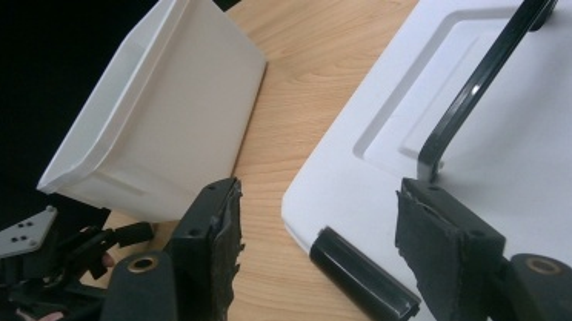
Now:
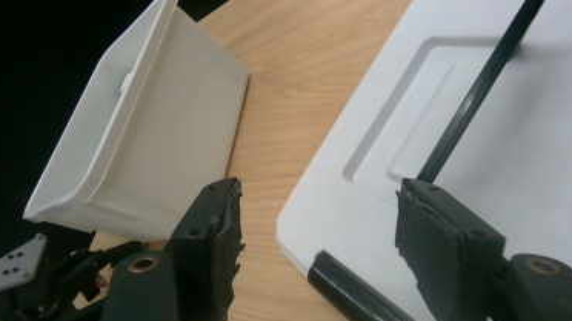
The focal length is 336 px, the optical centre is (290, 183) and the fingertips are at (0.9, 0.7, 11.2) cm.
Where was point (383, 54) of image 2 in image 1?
[400, 35]
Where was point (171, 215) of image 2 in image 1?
[181, 193]
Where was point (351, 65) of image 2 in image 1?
[369, 48]
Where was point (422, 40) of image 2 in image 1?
[444, 15]
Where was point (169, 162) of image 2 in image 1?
[181, 139]
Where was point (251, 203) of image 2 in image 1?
[260, 185]
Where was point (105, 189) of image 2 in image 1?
[113, 159]
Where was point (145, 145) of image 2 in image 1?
[156, 119]
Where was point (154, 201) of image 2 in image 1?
[163, 177]
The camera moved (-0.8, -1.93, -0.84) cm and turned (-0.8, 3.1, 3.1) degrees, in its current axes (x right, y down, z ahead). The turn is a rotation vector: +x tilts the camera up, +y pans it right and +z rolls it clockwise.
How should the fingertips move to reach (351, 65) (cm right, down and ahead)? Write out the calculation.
Same point in image 1: (369, 48)
Lens distortion: small
Corrected for the turn = (369, 48) rotated by (0.8, -3.1, -3.1) degrees = (343, 40)
Shift in y = 40 - 65 = -25 px
Pixels from centre = 40 - 183 = -143 px
Depth = (focal length * move down - pixels from centre * move ahead) / shift = (336 * (-1.93) - (-143) * (-0.84)) / (-25) = (-648.48 - 120.12) / (-25) = -768.6 / (-25) = 30.7 cm
Right of the camera = (x - centre x) * depth / focal length = (351 - 290) * 30.7 / 336 = 5.6 cm
Down from the camera = (y - centre y) * depth / focal length = (65 - 183) * 30.7 / 336 = -10.8 cm
Offset = (right, down, depth) - fingertips = (5.6, -10.8, 30.7) - (0.9, 0.7, 11.2) = (4.7, -11.5, 19.5) cm
Between the fingers? no
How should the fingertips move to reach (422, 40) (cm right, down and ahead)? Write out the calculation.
Same point in image 1: (444, 15)
Lens distortion: small
Corrected for the turn = (444, 15) rotated by (0.8, -3.1, -3.1) degrees = (414, 5)
Shift in y = 5 - 40 = -35 px
Pixels from centre = 5 - 183 = -178 px
Depth = (focal length * move down - pixels from centre * move ahead) / shift = (336 * (-1.93) - (-178) * (-0.84)) / (-35) = (-648.48 - 149.52) / (-35) = -798 / (-35) = 22.8 cm
Right of the camera ~ 9.1 cm
Down from the camera ~ -9.8 cm
Offset = (right, down, depth) - fingertips = (9.1, -9.8, 22.8) - (0.9, 0.7, 11.2) = (8.2, -10.5, 11.6) cm
Between the fingers? no
